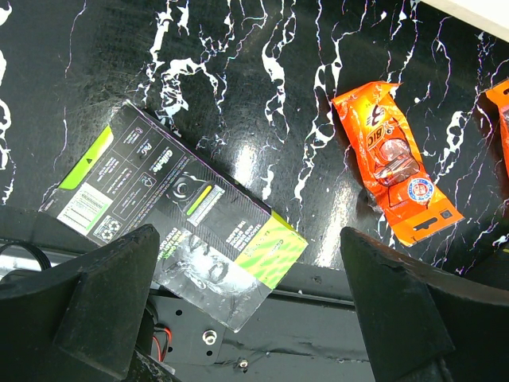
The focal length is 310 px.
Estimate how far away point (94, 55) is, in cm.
24.6
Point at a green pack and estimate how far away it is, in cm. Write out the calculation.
Pixel: (159, 199)
Edges: (84, 154), (268, 294)
Apparent size = sqrt((268 - 84)**2 + (294 - 154)**2) = 231 px
Actual size ~ 17.7 cm
Distance from the camera = focal length * actual size / apparent size = 310 * 17.7 / 231 = 23.8 cm
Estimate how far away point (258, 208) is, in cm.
24.8
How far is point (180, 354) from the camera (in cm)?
30.9
